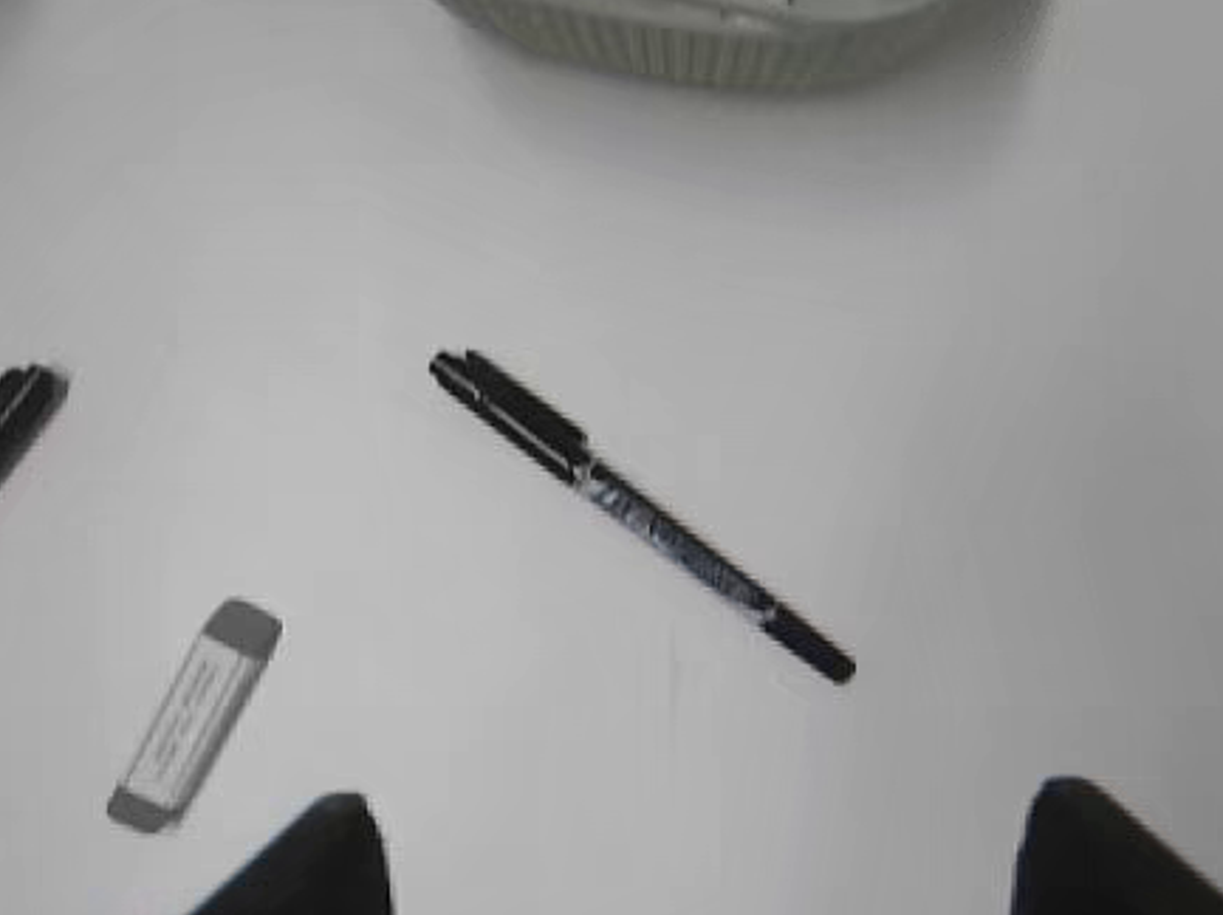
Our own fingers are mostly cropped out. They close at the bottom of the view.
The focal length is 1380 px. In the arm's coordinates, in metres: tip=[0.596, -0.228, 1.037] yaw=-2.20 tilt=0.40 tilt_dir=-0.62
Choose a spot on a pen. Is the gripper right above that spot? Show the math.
Pen: pixel (535, 427)
Going straight down, the gripper lands at: (695, 674)
Gap right in the image ≈ -0.041 m
Gap up in the image ≈ 0.065 m
Image right, in the arm's axes = (cos(yaw), sin(yaw)) = (cos(-2.20), sin(-2.20)) = (-0.589, -0.808)
Image up, in the arm's axes = (-sin(yaw), cos(yaw)) = (0.808, -0.589)
Move = gap right * image right + gap up * image up = -0.041 * (-0.589, -0.808) + 0.065 * (0.808, -0.589) = (0.077, -0.005) m
New position = tip + move = (0.596, -0.228) + (0.077, -0.005) = (0.673, -0.233) m
Distance to move = sqrt(0.077^2 + (-0.005)^2) = 0.077 m
Lined up (within 0.02 m)? 0.077 >= 0.02, so no
